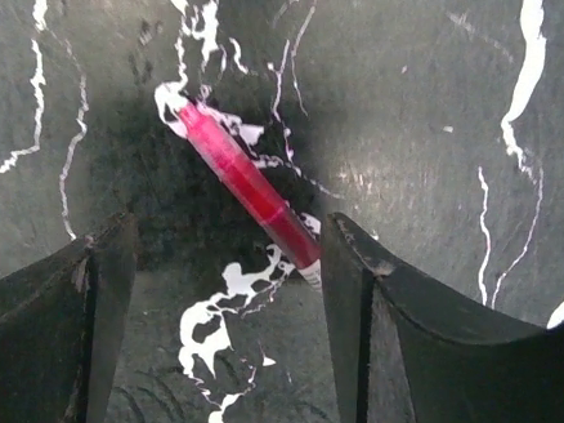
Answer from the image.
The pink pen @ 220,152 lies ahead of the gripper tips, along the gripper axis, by 1.6 centimeters.
